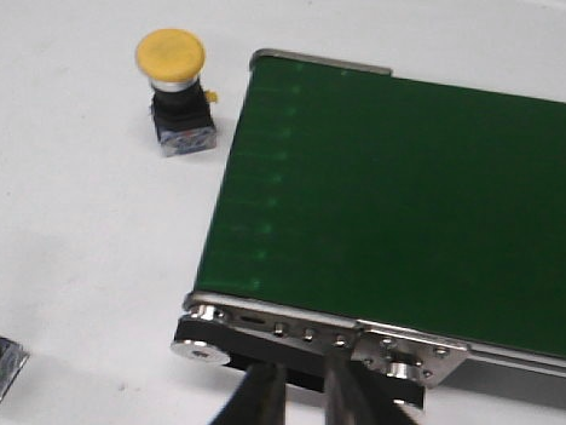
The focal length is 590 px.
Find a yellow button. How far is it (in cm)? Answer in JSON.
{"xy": [169, 55], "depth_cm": 32.9}
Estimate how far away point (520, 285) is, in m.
0.285
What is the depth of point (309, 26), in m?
0.447
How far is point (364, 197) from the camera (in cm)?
30.2
